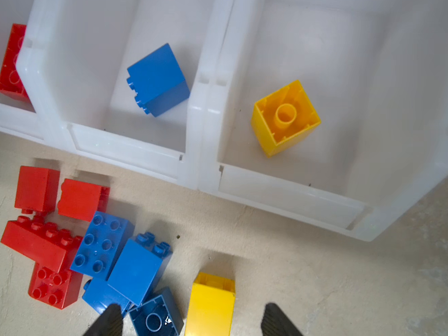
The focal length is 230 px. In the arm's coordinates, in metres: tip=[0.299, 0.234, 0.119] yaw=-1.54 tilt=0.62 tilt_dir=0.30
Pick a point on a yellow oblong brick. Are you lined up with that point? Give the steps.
Yellow oblong brick: at (210, 313)
Spot straight below the gripper: (213, 268)
Gap right in the picture ≈ 0.000 m
Gap up in the picture ≈ -0.023 m
Picture right, in the arm's axes = (cos(yaw), sin(yaw)) = (cos(-1.54), sin(-1.54)) = (0.031, -1.000)
Picture up, in the arm's axes = (-sin(yaw), cos(yaw)) = (1.000, 0.031)
Move = gap right × picture right + gap up × picture up = 0.000 × (0.031, -1.000) + (-0.023) × (1.000, 0.031) = (-0.023, -0.001) m
Target = tip + move = (0.299, 0.234) + (-0.023, -0.001) = (0.276, 0.233) m
Distance to move = √((-0.023)² + (-0.001)²) = 0.023 m
Lined up (within 0.02 m)? 0.023 ≥ 0.02, so no
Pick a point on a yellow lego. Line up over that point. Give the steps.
Yellow lego: at (286, 117)
Spot straight below the gripper: (213, 268)
Gap right in the picture ≈ 0.056 m
Gap up in the picture ≈ 0.105 m
Picture right, in the arm's axes = (cos(yaw), sin(yaw)) = (cos(-1.54), sin(-1.54)) = (0.031, -1.000)
Picture up, in the arm's axes = (-sin(yaw), cos(yaw)) = (1.000, 0.031)
Move = gap right × picture right + gap up × picture up = 0.056 × (0.031, -1.000) + 0.105 × (1.000, 0.031) = (0.107, -0.053) m
Target = tip + move = (0.299, 0.234) + (0.107, -0.053) = (0.406, 0.181) m
Distance to move = √(0.107² + (-0.053)²) = 0.119 m
Lined up before the move (within 0.02 m)? 0.119 ≥ 0.02, so no
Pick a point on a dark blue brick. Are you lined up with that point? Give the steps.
Dark blue brick: at (155, 321)
Spot straight below the gripper: (213, 268)
Gap right in the picture ≈ -0.046 m
Gap up in the picture ≈ -0.038 m
Picture right, in the arm's axes = (cos(yaw), sin(yaw)) = (cos(-1.54), sin(-1.54)) = (0.031, -1.000)
Picture up, in the arm's axes = (-sin(yaw), cos(yaw)) = (1.000, 0.031)
Move = gap right × picture right + gap up × picture up = -0.046 × (0.031, -1.000) + (-0.038) × (1.000, 0.031) = (-0.039, 0.045) m
Target = tip + move = (0.299, 0.234) + (-0.039, 0.045) = (0.260, 0.279) m
Distance to move = √((-0.039)² + 0.045²) = 0.060 m
Lined up (within 0.02 m)? 0.060 ≥ 0.02, so no
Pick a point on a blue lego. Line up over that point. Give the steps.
Blue lego: at (157, 79)
Spot straight below the gripper: (213, 268)
Gap right in the picture ≈ -0.039 m
Gap up in the picture ≈ 0.142 m
Picture right, in the arm's axes = (cos(yaw), sin(yaw)) = (cos(-1.54), sin(-1.54)) = (0.031, -1.000)
Picture up, in the arm's axes = (-sin(yaw), cos(yaw)) = (1.000, 0.031)
Move = gap right × picture right + gap up × picture up = -0.039 × (0.031, -1.000) + 0.142 × (1.000, 0.031) = (0.141, 0.043) m
Target = tip + move = (0.299, 0.234) + (0.141, 0.043) = (0.440, 0.277) m
Distance to move = √(0.141² + 0.043²) = 0.147 m
Lined up before the move (within 0.02 m)? 0.147 ≥ 0.02, so no
